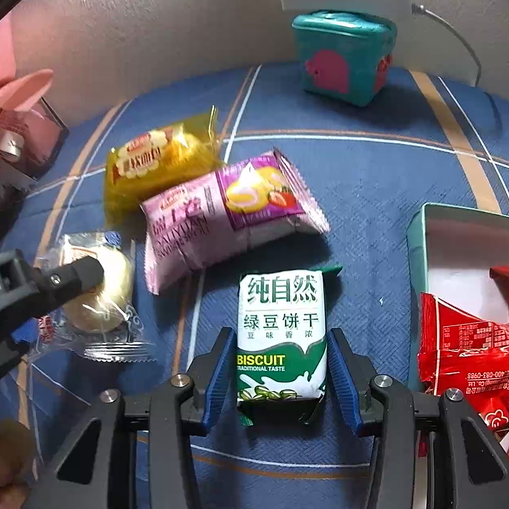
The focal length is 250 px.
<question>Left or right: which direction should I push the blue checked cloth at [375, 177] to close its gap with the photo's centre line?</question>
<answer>left</answer>
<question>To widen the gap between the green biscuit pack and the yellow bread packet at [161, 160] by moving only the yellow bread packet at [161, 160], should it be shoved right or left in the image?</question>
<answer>left</answer>
